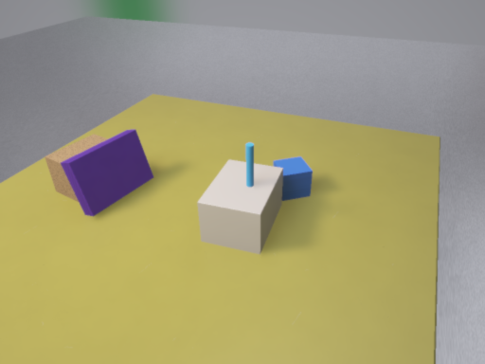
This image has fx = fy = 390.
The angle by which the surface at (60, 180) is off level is 90 degrees.
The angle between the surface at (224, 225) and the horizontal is 90 degrees.
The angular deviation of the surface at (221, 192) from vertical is 90 degrees.
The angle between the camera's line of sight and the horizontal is 33 degrees.
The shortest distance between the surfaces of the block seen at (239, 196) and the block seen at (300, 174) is 0.9 cm.
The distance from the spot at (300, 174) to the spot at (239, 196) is 11.7 cm.
